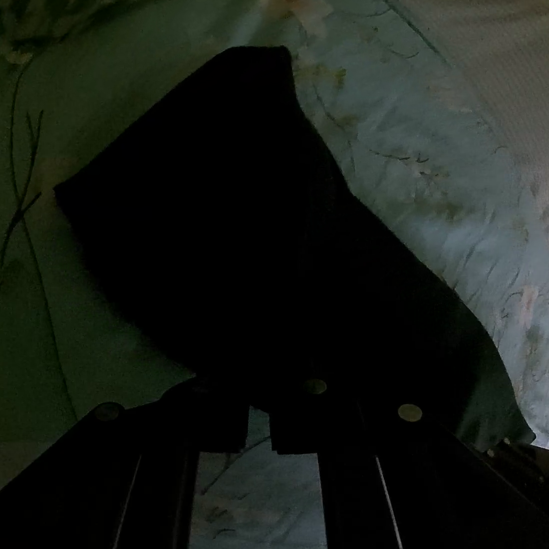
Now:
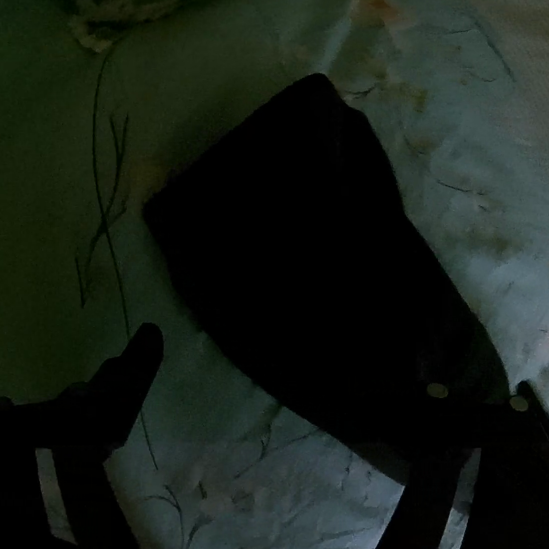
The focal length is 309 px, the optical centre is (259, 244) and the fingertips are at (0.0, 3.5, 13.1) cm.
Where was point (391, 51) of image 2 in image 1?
[303, 37]
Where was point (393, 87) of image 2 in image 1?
[308, 68]
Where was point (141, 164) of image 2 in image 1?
[54, 155]
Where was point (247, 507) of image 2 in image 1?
[227, 526]
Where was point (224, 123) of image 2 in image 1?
[136, 112]
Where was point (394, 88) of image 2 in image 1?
[310, 69]
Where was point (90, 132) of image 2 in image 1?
[8, 131]
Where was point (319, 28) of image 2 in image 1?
[228, 20]
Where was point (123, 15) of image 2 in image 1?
[43, 30]
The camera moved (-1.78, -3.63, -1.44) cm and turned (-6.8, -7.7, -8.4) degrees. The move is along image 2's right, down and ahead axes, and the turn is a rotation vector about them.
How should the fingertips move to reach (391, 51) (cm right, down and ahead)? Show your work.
Same point in image 1: (303, 37)
Lens distortion: noticeable, but triangulation still works here
Without the rotation = (303, 37) rotated by (6.8, 7.7, 8.4) degrees = (390, -17)
Disparity in y = -17 − 51 = -68 px
Pixels from centre = -17 − 244 = -261 px
Depth = (focal length × move down − pixels from centre × move ahead) / disparity = (309 × (-3.63) − (-261) × (-1.44)) / (-68) = (-1121.67 − 375.84) / (-68) = -1497.51 / (-68) = 22.0 cm
Right of the camera ≈ 11.9 cm
Down from the camera ≈ -17.4 cm
Offset = (right, down, depth) − fingertips = (11.9, -17.4, 22.0) − (0.0, 3.5, 13.1) = (11.9, -20.9, 8.9) cm
Between the fingers? no
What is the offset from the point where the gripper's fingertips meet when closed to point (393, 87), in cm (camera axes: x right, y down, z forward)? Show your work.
Same point in image 1: (308, 68)
Lens distortion: noticeable, but triangulation still works here
Without the rotation = (308, 68) rotated by (6.8, 7.7, 8.4) degrees = (389, 21)
Disparity in y = 21 − 87 = -66 px
Pixels from centre = 21 − 244 = -223 px
Depth = (focal length × move down − pixels from centre × move ahead) / disparity = (309 × (-3.63) − (-223) × (-1.44)) / (-66) = (-1121.67 − 321.12) / (-66) = -1442.79 / (-66) = 21.9 cm
Right of the camera ≈ 11.3 cm
Down from the camera ≈ -13.3 cm
Offset = (right, down, depth) − fingertips = (11.3, -13.3, 21.9) − (0.0, 3.5, 13.1) = (11.3, -16.8, 8.8) cm
Between the fingers? no
